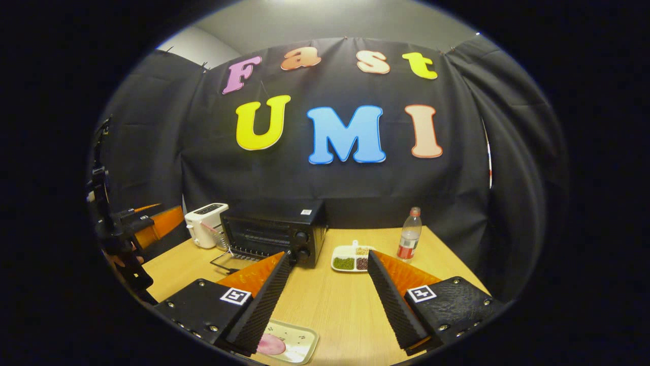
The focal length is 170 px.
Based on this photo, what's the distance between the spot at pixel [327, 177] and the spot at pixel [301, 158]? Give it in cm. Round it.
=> The 3D distance between the spot at pixel [327, 177] and the spot at pixel [301, 158] comes to 15 centimetres.
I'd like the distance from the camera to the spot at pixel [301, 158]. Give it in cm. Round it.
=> The spot at pixel [301, 158] has a depth from the camera of 74 centimetres.
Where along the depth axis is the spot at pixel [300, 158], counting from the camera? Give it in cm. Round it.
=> In this image, the depth of the spot at pixel [300, 158] is roughly 74 centimetres.
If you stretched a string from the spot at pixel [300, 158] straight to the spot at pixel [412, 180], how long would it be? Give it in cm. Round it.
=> Between the spot at pixel [300, 158] and the spot at pixel [412, 180], the distance is 53 centimetres.
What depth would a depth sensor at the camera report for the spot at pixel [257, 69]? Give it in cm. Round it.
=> The spot at pixel [257, 69] sits 69 centimetres from the camera.
